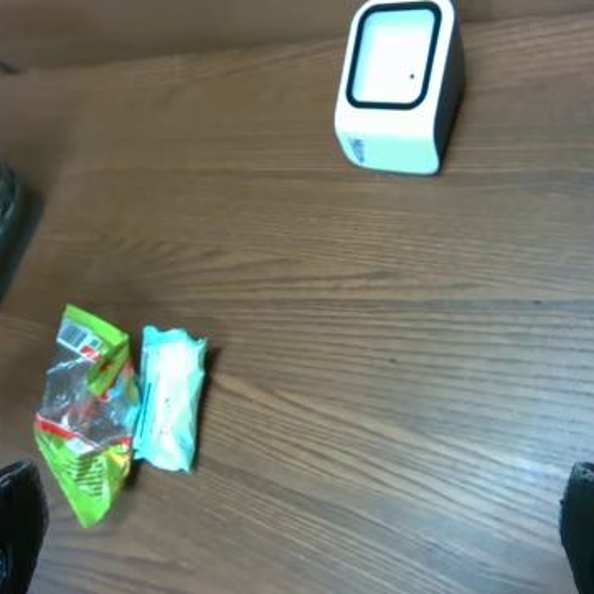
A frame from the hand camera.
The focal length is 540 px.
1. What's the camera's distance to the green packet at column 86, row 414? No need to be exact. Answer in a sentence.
That's 479 mm.
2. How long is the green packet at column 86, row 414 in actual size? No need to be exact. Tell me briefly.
Probably 170 mm.
